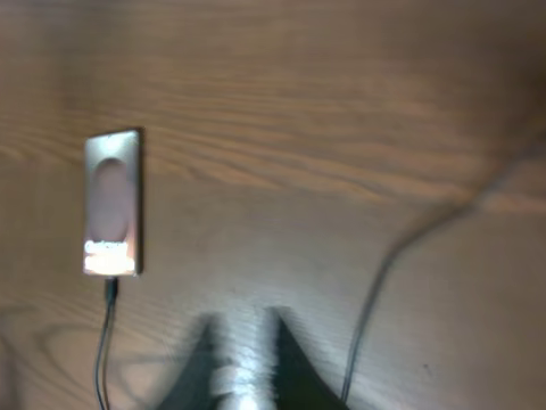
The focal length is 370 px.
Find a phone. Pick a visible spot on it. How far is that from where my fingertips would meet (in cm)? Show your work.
Where the fingertips would meet: at (231, 338), depth: about 9.5 cm
Phone: at (113, 149), depth: about 41.9 cm
Forward = object depth - fingertip depth = 41.9 - 9.5 = 32.4 cm
Right of the fingertips: about -13.5 cm
Down from the fingertips: about -9.6 cm
Total distance = sqrt(forward^2 + right^2 + down^2) = sqrt(32.4^2 + (-13.5)^2 + (-9.6)^2) = 36.4 cm
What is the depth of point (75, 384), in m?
0.420
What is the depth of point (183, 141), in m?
0.399
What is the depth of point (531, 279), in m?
0.281
